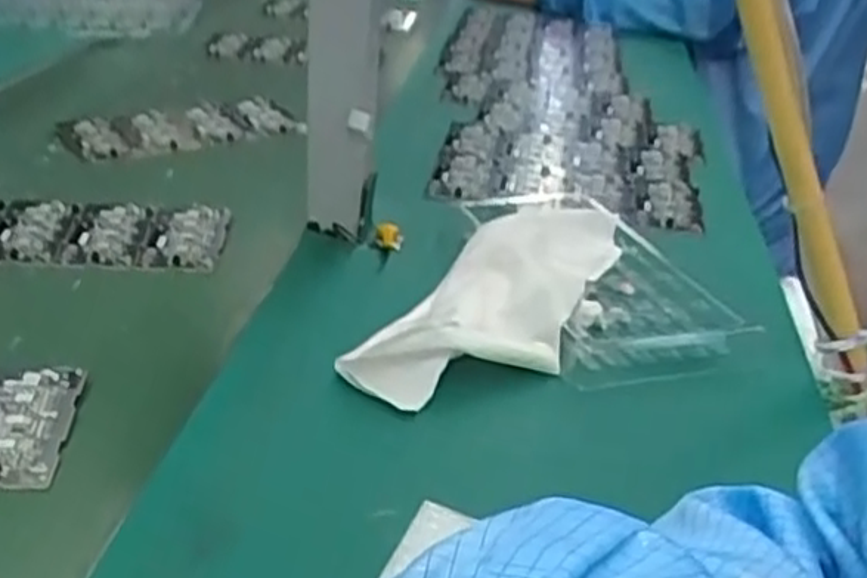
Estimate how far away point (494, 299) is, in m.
0.567
